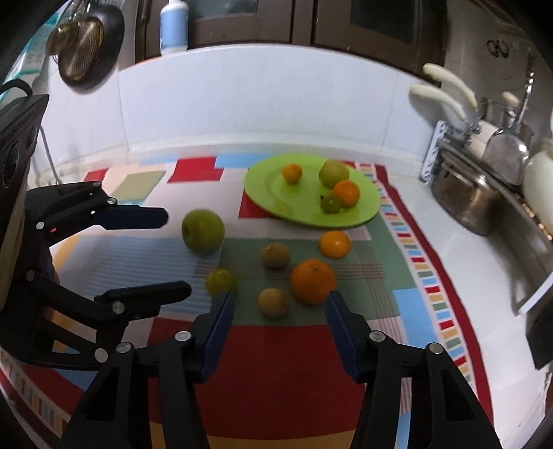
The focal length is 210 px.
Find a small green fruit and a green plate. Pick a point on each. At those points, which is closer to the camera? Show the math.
Small green fruit: at (219, 281), depth: about 18.0 cm
Green plate: at (296, 203), depth: about 30.4 cm
Compare the depths: 18.0 < 30.4
Closer: small green fruit
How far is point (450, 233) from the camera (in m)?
0.294
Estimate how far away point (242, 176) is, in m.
0.367
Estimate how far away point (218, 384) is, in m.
0.132
